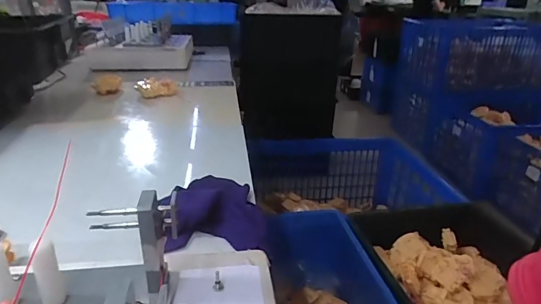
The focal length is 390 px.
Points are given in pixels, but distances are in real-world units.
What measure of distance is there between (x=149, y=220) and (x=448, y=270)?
896 millimetres

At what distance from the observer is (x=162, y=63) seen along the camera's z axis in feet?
4.429

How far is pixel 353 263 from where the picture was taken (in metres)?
0.992

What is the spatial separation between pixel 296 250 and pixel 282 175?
2.315ft

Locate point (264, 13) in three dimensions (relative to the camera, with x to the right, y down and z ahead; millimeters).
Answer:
(-32, -767, 2173)

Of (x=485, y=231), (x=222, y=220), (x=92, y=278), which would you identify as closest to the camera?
(x=92, y=278)

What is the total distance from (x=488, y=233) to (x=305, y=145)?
76.8 cm

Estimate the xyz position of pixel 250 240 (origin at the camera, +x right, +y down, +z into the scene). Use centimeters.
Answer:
(-2.4, 10.7, 47.3)

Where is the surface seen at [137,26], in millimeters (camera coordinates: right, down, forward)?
(-494, -467, 1465)

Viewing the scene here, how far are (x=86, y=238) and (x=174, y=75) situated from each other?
59.6cm

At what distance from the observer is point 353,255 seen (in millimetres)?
987

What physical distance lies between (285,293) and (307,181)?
2.668ft

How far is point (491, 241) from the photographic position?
45.47 inches

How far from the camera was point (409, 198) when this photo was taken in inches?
62.77

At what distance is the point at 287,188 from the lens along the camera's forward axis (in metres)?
1.775

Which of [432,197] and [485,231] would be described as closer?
[485,231]

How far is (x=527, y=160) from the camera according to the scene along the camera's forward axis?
6.524 feet

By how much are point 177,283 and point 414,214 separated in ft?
3.181

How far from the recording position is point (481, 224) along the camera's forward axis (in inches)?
45.89

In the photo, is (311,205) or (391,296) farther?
(311,205)

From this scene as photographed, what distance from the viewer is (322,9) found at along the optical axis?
9.060 ft

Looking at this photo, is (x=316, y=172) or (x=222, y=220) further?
(x=316, y=172)

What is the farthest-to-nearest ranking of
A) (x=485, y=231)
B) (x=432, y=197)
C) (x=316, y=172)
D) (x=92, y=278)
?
(x=316, y=172)
(x=432, y=197)
(x=485, y=231)
(x=92, y=278)
